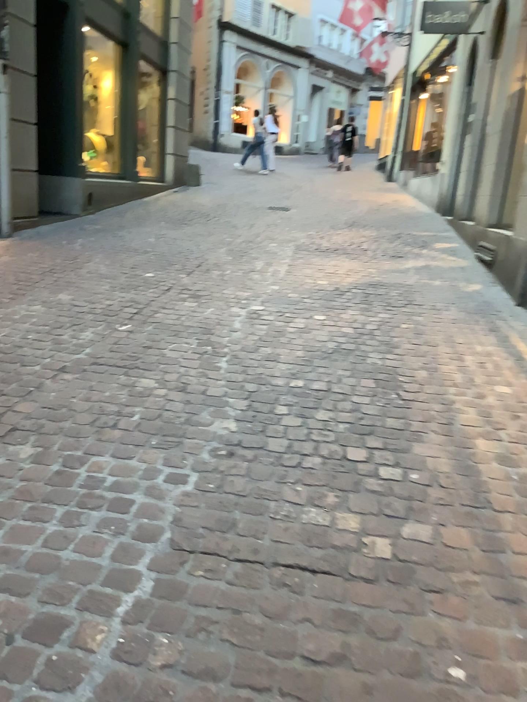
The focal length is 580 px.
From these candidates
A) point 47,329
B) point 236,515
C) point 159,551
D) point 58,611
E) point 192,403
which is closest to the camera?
point 58,611

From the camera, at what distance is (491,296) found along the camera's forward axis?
16.0ft

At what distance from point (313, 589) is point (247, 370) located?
159cm

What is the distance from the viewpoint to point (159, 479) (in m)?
2.06

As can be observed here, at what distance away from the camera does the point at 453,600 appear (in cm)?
158

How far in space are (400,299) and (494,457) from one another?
2378mm

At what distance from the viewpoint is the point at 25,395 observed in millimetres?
2633

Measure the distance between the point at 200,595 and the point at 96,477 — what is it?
0.68 m

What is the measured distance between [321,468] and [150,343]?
1539 mm

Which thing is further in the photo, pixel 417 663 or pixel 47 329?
pixel 47 329

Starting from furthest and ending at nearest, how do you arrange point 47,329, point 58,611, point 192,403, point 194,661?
point 47,329
point 192,403
point 58,611
point 194,661

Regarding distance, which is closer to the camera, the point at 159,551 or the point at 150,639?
the point at 150,639

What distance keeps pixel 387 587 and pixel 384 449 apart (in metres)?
0.78

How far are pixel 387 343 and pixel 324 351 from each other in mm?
446

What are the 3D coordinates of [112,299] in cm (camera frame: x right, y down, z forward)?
(-107, -32, 417)

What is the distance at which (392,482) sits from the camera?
2125 mm

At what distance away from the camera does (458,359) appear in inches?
132

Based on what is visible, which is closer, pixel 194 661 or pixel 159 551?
pixel 194 661

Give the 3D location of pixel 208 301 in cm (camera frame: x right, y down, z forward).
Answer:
(-39, -30, 424)

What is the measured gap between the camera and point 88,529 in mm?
1777

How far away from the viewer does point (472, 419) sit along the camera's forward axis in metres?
2.63

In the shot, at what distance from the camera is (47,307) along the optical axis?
3912 millimetres

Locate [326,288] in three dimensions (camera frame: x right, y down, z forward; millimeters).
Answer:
(524, -452, 4770)
